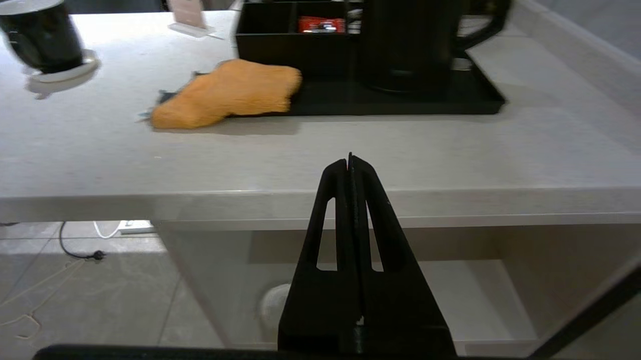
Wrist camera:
Please tell me the depth of point column 568, row 246 as seen from the camera. [cm] Answer in JSON.
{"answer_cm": 50.4}

Please tell me the depth of the kettle at pixel column 408, row 44 as seen from the camera. [cm] Answer in JSON.
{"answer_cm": 39.7}

Please tell me the depth of point column 463, row 81 as seen from the camera. [cm] Answer in JSON.
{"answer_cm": 44.7}

Please tell me the depth of point column 237, row 166 as seen from the camera. [cm] Answer in JSON.
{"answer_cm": 34.1}

Please tell me the depth of point column 462, row 42 as seen from the camera. [cm] Answer in JSON.
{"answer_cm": 42.7}

Please tell me the depth of point column 572, row 203 as seen from the camera. [cm] Answer in JSON.
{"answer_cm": 32.8}

